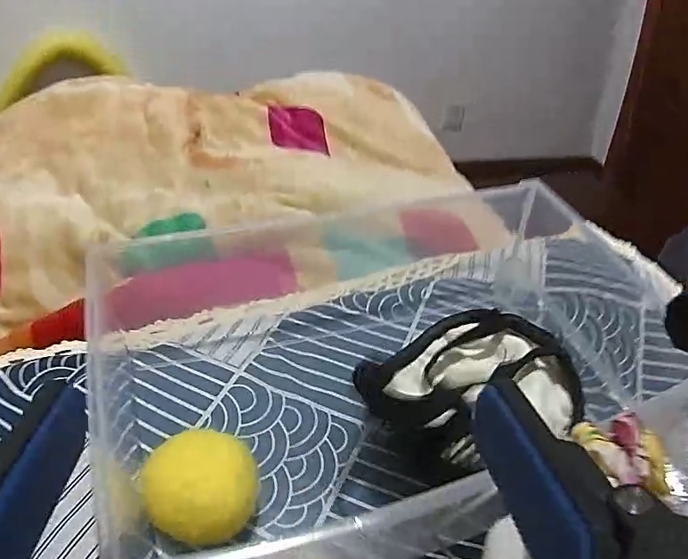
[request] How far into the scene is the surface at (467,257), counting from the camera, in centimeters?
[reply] 33.5 centimeters
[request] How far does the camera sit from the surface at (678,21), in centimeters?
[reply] 169.1 centimeters
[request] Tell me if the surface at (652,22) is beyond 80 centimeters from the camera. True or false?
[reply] true
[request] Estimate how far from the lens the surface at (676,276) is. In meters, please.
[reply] 1.601 meters
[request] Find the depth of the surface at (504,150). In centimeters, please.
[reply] 205.6 centimeters
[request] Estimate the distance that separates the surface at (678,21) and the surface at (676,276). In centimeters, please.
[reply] 100.7 centimeters
